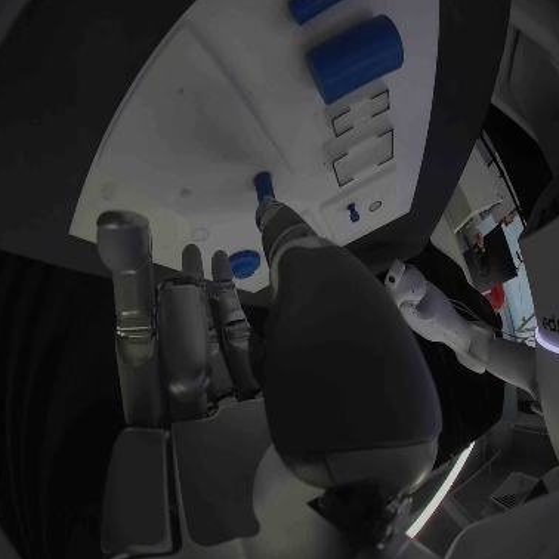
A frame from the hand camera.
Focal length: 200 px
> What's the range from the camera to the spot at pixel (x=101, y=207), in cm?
14.4 cm
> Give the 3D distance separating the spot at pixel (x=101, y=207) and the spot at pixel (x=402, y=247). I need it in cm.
69.3 cm
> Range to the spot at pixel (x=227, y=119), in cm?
11.9 cm
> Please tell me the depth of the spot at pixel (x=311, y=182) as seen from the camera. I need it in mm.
221 mm
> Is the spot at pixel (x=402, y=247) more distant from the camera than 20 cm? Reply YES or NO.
YES
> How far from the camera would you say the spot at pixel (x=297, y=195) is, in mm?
234 mm
